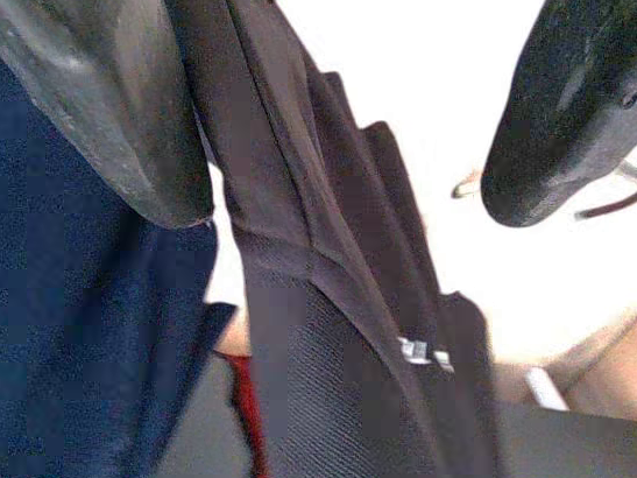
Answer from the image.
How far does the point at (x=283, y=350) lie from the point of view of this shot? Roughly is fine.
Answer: The point at (x=283, y=350) lies at roughly 4 inches from the camera.
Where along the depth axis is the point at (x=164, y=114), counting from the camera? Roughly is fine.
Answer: Seen from the camera, the point at (x=164, y=114) lies at a depth of 3 inches.
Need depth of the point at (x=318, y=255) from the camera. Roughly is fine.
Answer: The estimated depth of the point at (x=318, y=255) from the camera is 4 inches.
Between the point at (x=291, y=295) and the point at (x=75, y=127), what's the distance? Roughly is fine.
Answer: In the real scene, the point at (x=291, y=295) and the point at (x=75, y=127) are separated by 2 inches, point to point.
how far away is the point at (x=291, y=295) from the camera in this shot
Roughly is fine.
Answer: Relative to the camera, the point at (x=291, y=295) sits at a depth of 4 inches.
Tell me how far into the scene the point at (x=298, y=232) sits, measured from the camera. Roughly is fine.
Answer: The z-distance from the camera to the point at (x=298, y=232) is 4 inches.
